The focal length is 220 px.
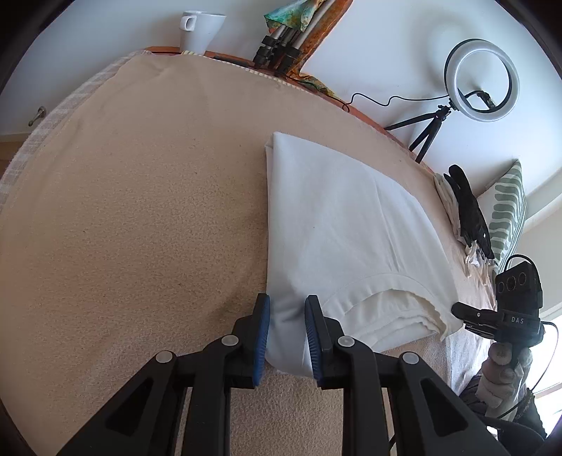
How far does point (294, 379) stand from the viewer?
117mm

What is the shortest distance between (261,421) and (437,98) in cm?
71.2

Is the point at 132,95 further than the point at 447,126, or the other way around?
the point at 447,126

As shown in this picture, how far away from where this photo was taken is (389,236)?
179mm

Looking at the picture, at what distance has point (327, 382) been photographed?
0.064 m

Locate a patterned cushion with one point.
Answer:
(506, 210)

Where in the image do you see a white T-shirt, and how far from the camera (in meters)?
(337, 224), 0.161 meters

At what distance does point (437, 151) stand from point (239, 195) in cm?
72.8

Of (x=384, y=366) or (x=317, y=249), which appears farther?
(x=317, y=249)

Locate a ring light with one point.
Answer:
(477, 81)

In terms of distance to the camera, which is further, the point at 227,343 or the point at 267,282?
the point at 267,282

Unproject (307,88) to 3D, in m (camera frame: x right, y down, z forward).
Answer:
(0.052, -0.328, 0.371)

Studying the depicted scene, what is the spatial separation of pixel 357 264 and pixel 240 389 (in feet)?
0.385

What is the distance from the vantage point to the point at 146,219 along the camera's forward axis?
0.391ft

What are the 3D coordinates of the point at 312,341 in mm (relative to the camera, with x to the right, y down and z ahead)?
(12, 43, 86)

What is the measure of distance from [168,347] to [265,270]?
0.080m

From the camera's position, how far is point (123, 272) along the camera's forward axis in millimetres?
100

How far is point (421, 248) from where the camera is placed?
19.4cm

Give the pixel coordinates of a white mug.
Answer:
[200, 31]

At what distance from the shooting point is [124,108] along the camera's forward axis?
0.144m

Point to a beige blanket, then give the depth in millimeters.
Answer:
(140, 210), 119 millimeters

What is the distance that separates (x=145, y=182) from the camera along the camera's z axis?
12.8cm
